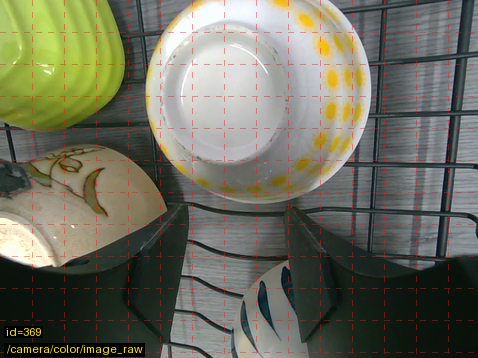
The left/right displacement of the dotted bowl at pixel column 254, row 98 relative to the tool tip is 0.8 cm to the right.
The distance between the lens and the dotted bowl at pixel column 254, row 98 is 11.3 cm.
